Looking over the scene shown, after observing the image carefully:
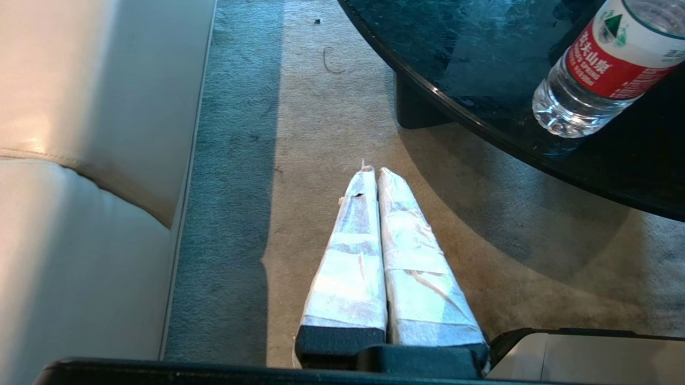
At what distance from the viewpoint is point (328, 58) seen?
3.030 ft

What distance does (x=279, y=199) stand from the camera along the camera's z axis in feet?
2.549

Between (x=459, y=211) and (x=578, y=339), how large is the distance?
0.363 meters

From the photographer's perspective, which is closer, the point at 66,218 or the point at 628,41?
the point at 628,41

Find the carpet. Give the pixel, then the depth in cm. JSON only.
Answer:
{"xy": [331, 117], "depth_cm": 85.5}

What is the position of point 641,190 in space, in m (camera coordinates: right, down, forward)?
(0.263, -0.008, 0.301)

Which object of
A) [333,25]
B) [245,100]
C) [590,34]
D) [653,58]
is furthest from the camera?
[333,25]

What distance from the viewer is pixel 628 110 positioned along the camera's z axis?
0.332 m

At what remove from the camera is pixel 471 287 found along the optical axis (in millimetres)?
699

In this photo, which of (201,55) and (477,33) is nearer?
(477,33)

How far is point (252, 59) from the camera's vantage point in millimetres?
929

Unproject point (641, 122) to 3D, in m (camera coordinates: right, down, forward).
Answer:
(0.285, -0.074, 0.326)

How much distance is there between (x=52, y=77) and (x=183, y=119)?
21.6 cm

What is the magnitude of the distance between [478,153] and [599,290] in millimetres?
373

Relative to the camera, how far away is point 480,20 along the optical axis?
1.230ft

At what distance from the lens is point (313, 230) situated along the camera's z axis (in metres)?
0.750

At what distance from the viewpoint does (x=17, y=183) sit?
1.078 ft

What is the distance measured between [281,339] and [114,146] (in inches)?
17.82
